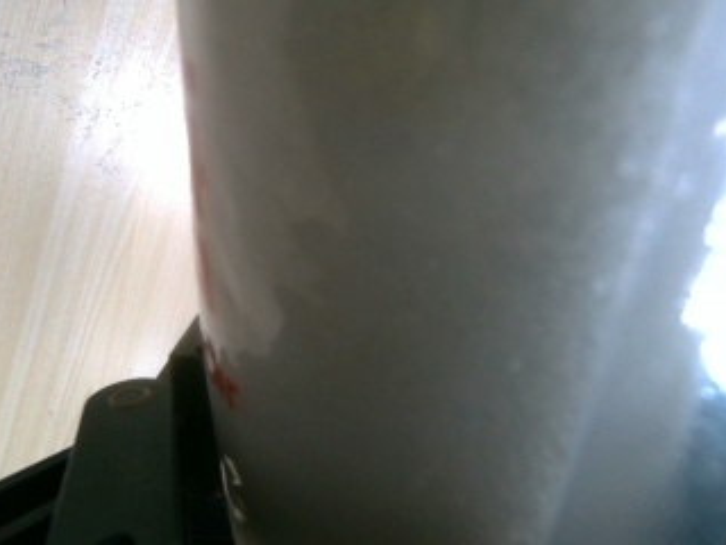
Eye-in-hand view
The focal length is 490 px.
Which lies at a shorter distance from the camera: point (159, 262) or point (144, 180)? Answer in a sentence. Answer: For point (159, 262) versus point (144, 180), closer to the camera is point (144, 180).
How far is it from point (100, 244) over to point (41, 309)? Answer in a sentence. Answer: A straight line from point (100, 244) to point (41, 309) would be 4.4 cm long.
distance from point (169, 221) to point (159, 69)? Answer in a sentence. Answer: The actual distance between point (169, 221) and point (159, 69) is close to 9.6 cm.
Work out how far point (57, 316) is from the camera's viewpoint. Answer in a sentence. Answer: The camera depth at point (57, 316) is 23.0 cm.
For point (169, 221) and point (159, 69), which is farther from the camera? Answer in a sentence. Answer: Out of point (169, 221) and point (159, 69), the one further from the camera is point (169, 221).
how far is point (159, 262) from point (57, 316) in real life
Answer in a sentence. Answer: The distance from point (57, 316) to point (159, 262) is 8.9 cm.
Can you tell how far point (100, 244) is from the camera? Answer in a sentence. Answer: The camera depth at point (100, 244) is 24.5 cm.
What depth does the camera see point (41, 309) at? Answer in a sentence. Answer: Measured from the camera, point (41, 309) is 21.7 cm away.
